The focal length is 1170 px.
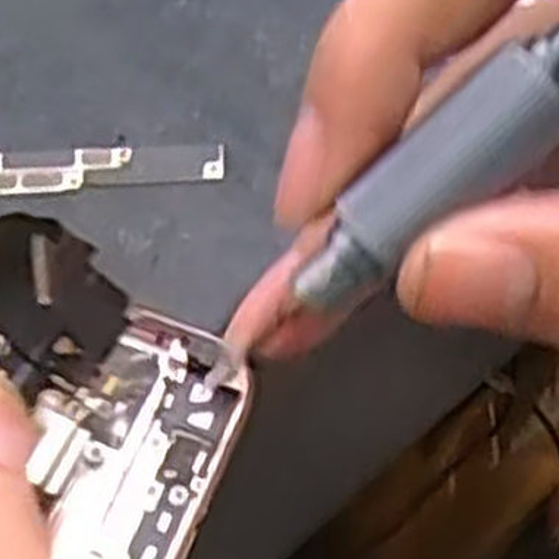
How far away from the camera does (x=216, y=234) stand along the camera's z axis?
0.715ft

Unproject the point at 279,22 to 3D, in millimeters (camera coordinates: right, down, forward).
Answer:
(0, -54, 244)

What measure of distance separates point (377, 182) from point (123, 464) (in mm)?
64

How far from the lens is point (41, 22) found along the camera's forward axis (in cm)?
24.3

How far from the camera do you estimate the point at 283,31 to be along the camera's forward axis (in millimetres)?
243

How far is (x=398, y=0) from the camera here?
0.158m

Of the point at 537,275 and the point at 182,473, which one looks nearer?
the point at 537,275

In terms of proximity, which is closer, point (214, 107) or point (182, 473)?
point (182, 473)

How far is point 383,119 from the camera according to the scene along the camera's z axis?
163 mm

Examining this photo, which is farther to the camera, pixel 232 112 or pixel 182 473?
pixel 232 112

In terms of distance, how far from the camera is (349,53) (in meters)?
0.162

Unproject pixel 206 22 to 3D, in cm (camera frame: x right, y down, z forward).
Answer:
(-1.6, -5.4, 24.4)

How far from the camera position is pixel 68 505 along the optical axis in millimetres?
189

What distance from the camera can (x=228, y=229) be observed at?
219 mm

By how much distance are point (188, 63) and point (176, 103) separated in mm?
11

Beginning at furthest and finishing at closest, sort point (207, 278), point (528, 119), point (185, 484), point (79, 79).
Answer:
1. point (79, 79)
2. point (207, 278)
3. point (185, 484)
4. point (528, 119)

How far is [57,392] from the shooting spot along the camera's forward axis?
17.7cm

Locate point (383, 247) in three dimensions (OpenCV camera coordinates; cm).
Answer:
(1.4, -0.4, 16.2)

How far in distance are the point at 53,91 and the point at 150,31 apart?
0.025 m

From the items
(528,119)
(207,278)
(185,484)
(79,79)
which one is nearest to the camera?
(528,119)

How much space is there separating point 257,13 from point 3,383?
0.354ft

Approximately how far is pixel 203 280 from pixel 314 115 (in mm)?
56
